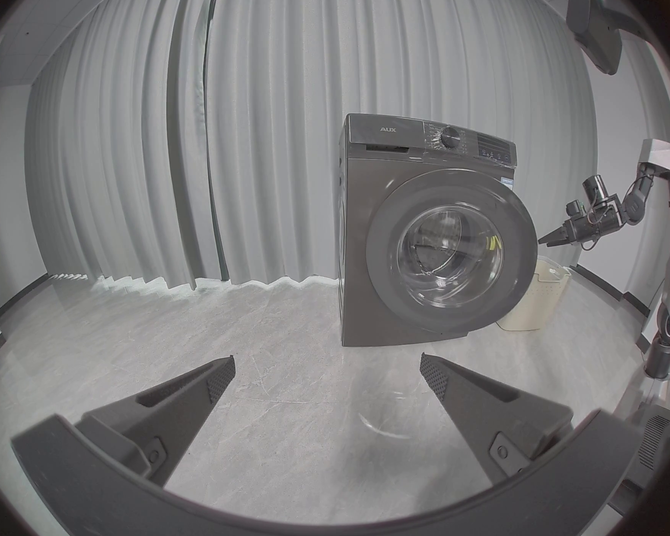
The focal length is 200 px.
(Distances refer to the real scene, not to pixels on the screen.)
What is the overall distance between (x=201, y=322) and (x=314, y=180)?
98.5 centimetres

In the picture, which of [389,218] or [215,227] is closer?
[389,218]

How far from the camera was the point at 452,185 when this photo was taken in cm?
52.2

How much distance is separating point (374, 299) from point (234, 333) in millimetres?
675

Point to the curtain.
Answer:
(148, 159)

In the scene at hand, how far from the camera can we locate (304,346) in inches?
32.20

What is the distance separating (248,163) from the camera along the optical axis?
920 mm

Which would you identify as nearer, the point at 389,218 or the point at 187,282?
the point at 389,218

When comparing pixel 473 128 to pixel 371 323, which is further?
pixel 473 128

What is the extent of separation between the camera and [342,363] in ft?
2.429

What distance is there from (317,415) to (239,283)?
0.982 meters

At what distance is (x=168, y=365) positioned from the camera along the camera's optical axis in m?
0.629

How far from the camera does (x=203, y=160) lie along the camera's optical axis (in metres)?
0.861

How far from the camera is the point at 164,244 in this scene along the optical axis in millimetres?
925

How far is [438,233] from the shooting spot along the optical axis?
2.035 ft

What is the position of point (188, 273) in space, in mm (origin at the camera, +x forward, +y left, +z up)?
(1006, 881, -42)

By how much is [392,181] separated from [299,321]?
29.81 inches

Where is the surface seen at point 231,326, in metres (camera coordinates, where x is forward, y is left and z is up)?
(0.897, 0.516, -0.300)
